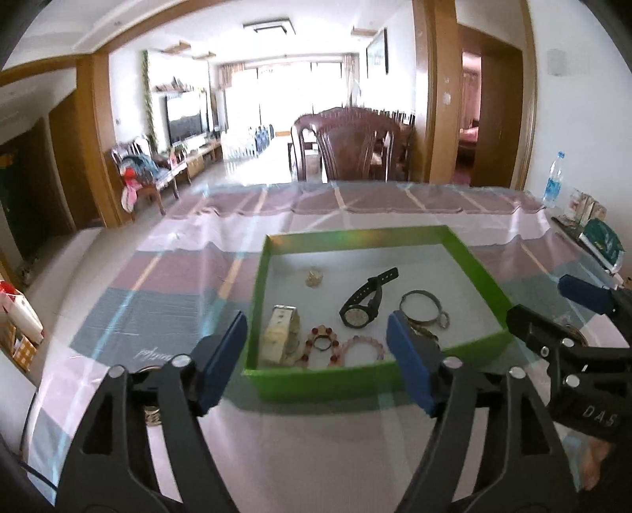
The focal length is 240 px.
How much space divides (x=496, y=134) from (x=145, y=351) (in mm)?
3536

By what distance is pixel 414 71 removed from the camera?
1996 mm

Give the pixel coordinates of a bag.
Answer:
[18,320]

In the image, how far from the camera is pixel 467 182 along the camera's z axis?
3092mm

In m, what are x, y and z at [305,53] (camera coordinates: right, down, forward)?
(-0.263, -4.544, 4.253)

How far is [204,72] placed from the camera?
3828 mm

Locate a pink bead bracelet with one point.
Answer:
[362,347]

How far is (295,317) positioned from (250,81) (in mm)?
6052

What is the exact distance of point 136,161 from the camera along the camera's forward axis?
216.9cm

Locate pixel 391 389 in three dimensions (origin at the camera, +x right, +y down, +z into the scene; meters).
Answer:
(0.075, 0.138, 0.205)

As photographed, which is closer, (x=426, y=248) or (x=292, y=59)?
(x=426, y=248)

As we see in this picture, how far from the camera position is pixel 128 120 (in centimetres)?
220.7

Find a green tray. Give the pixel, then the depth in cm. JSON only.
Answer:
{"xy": [358, 236], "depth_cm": 34.0}

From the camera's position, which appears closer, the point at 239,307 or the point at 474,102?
the point at 239,307

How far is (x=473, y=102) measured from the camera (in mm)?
4249

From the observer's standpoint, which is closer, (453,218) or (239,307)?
(239,307)

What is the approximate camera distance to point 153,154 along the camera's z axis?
2709 millimetres

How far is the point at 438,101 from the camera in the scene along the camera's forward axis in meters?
1.673

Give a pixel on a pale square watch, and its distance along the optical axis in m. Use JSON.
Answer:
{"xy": [281, 334], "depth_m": 0.214}

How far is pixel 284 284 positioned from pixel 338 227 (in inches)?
7.68

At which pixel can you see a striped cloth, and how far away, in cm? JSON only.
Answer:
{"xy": [190, 276], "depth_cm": 37.2}

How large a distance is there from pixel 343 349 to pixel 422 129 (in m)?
2.346

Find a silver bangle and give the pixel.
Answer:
(420, 305)
